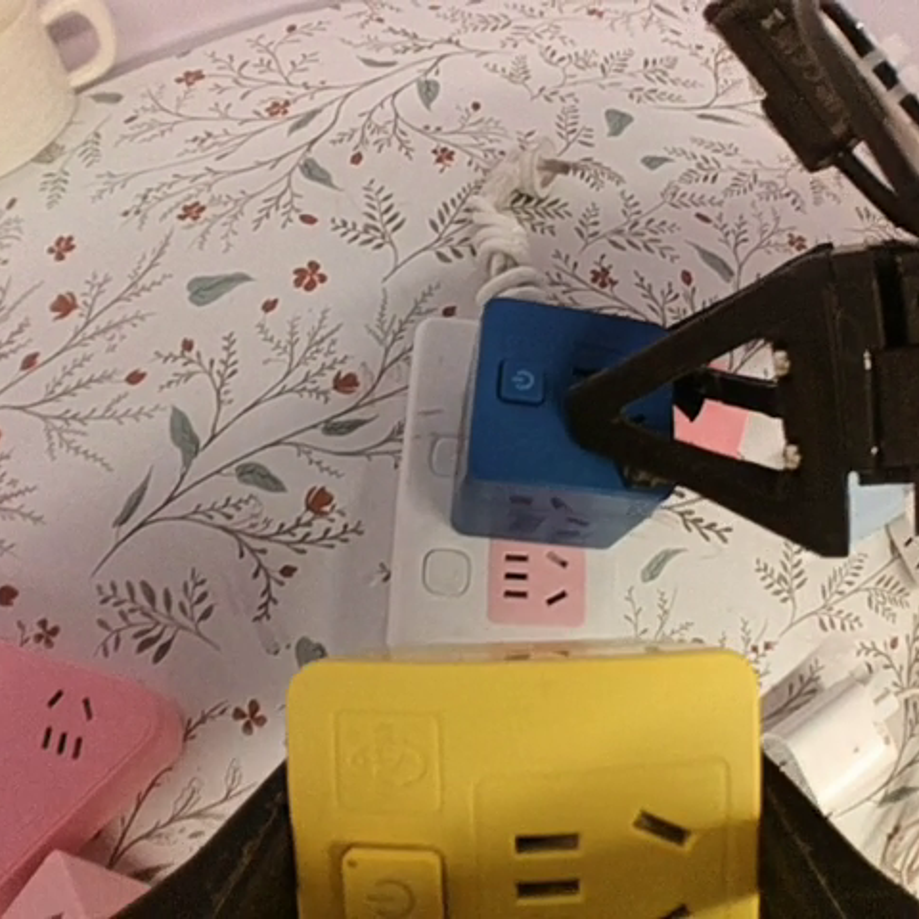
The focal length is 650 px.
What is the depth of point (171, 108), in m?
0.314
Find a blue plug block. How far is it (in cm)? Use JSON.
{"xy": [531, 487], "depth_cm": 17.4}
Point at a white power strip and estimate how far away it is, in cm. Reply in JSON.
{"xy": [460, 588], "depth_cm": 21.5}
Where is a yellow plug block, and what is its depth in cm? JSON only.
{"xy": [548, 785], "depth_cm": 6.9}
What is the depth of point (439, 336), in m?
0.250
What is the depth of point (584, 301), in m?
0.307
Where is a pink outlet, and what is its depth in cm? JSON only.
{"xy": [537, 582], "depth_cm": 22.0}
